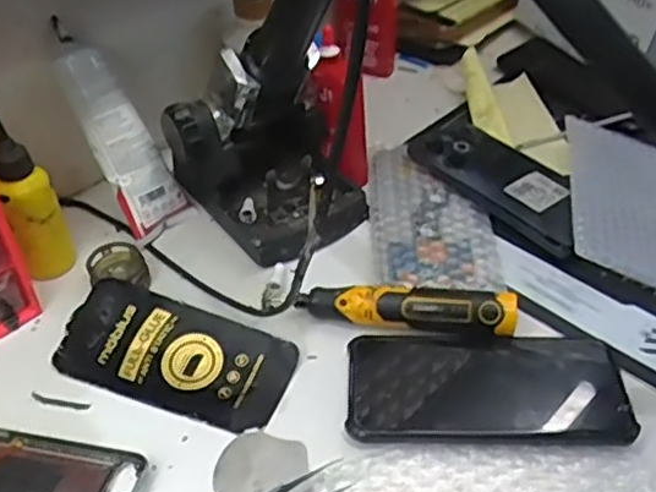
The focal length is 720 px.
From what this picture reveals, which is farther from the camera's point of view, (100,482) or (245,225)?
(245,225)

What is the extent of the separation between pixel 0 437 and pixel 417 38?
55.9 centimetres

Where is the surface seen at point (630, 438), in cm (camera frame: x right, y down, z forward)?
(17.2, 10.9, 40.2)

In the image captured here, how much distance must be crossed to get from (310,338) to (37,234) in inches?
7.78

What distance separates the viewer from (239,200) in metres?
0.560

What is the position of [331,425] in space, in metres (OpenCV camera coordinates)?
(0.002, 0.104, 0.419)

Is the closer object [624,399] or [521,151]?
[624,399]

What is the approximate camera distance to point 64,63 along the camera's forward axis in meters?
0.510

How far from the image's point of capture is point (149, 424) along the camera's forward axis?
1.408ft

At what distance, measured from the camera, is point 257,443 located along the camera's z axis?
1.376 feet

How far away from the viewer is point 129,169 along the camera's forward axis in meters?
0.525

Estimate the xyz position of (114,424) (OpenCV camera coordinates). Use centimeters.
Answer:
(-12.4, 10.4, 42.9)

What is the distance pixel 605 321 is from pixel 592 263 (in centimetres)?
4.1

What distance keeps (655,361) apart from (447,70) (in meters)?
0.391

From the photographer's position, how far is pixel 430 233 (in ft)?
1.749

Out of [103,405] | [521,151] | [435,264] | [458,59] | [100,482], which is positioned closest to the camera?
[100,482]

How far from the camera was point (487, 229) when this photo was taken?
545 mm

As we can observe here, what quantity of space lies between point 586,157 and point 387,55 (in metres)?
0.243

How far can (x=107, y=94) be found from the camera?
519 mm

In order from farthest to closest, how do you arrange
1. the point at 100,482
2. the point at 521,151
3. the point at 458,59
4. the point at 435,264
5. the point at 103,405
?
1. the point at 458,59
2. the point at 521,151
3. the point at 435,264
4. the point at 103,405
5. the point at 100,482

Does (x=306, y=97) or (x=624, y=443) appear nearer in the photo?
(x=624, y=443)

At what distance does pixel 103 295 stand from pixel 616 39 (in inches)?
13.92

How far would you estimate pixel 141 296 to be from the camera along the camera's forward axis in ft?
1.588
